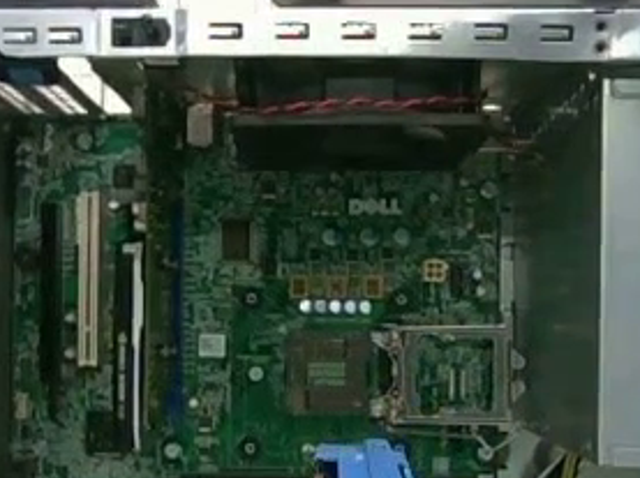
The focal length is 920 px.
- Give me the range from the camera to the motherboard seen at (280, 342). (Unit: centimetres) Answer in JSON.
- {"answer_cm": 45.7}
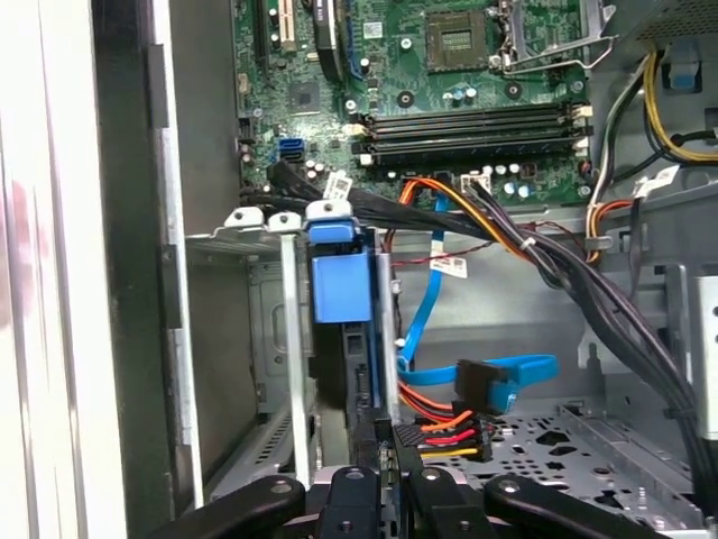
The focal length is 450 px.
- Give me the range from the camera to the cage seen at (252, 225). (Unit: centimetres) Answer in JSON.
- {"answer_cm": 17.7}
